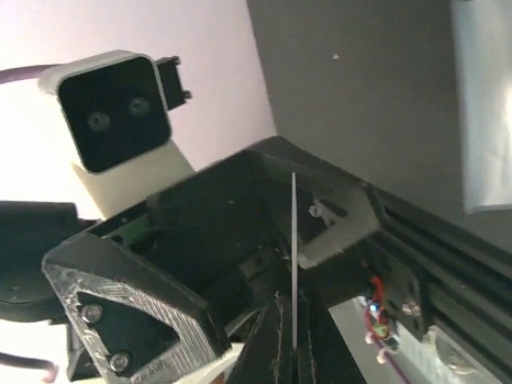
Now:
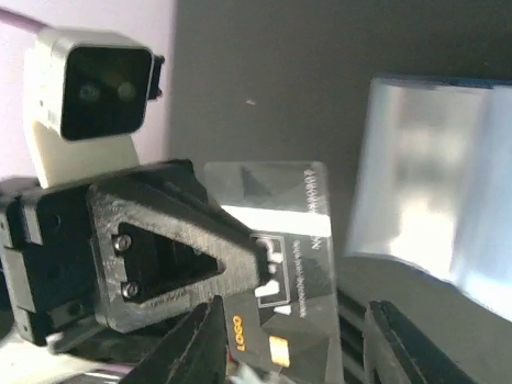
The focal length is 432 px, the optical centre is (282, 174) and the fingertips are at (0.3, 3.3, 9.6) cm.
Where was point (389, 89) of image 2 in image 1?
[474, 6]
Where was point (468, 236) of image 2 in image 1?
out of view
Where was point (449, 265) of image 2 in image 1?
out of view
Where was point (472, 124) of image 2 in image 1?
out of view
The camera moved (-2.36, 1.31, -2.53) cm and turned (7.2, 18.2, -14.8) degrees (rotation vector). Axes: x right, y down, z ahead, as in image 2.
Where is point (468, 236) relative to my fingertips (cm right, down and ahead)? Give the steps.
In image 1: out of view, so can't triangulate
Depth ~ 20.0 cm
Right of the camera = (x - centre x) * depth / focal length = (468 - 282) * 20.0 / 432 = 8.6 cm
Down from the camera = (y - centre y) * depth / focal length = (236 - 174) * 20.0 / 432 = 2.9 cm
Offset = (right, down, depth) - fingertips = (8.6, 2.9, 20.0) - (0.3, 3.3, 9.6) = (8.3, -0.4, 10.4) cm
If I closed now, would that point be between the fingertips? no
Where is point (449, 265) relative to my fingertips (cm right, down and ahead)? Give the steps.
In image 1: out of view, so can't triangulate
Depth ~ 21.0 cm
Right of the camera = (x - centre x) * depth / focal length = (449 - 282) * 21.0 / 432 = 8.1 cm
Down from the camera = (y - centre y) * depth / focal length = (265 - 174) * 21.0 / 432 = 4.4 cm
Offset = (right, down, depth) - fingertips = (8.1, 4.4, 21.0) - (0.3, 3.3, 9.6) = (7.8, 1.1, 11.4) cm
If I closed now, would that point be between the fingertips? no
